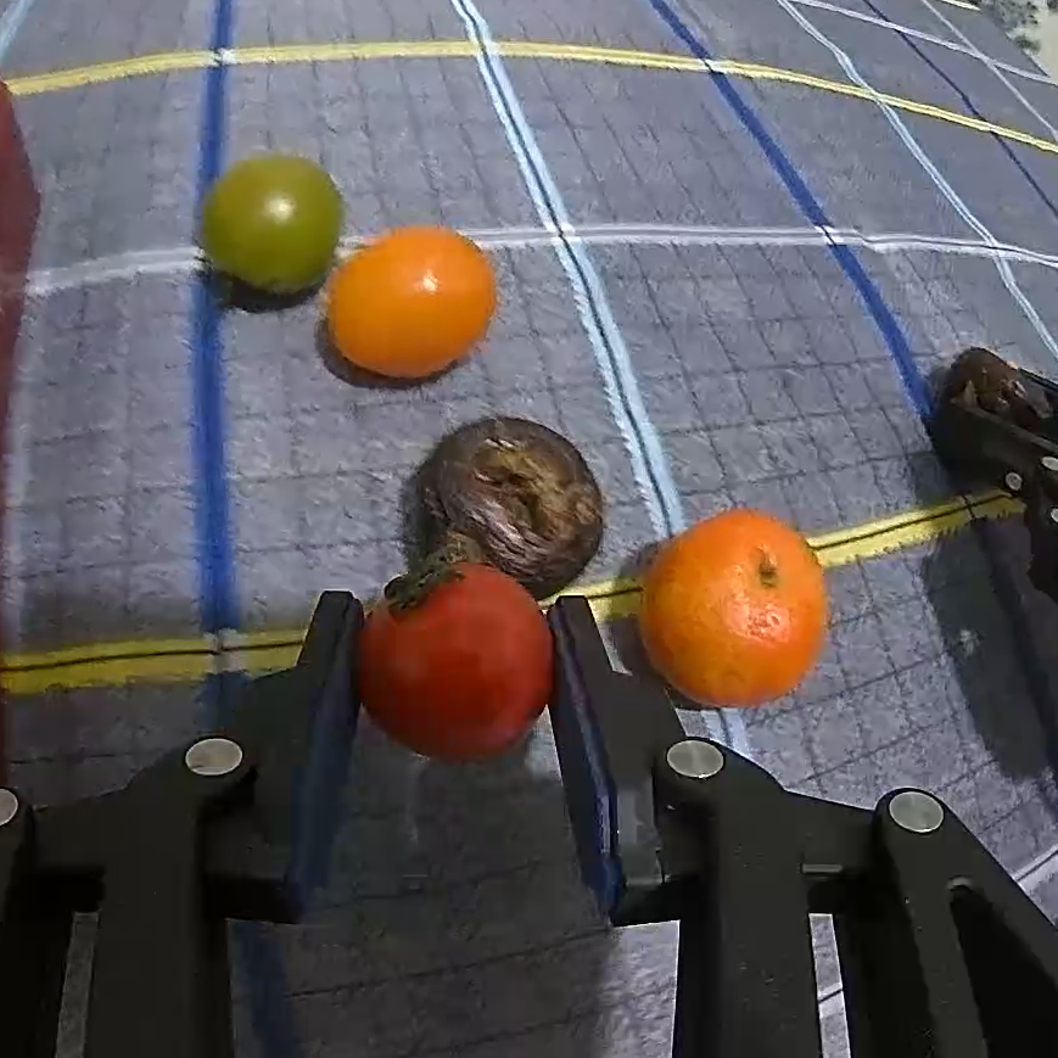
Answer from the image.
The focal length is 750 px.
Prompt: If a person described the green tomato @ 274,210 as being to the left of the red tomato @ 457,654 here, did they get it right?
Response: yes

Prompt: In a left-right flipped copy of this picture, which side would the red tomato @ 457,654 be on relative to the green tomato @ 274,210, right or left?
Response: left

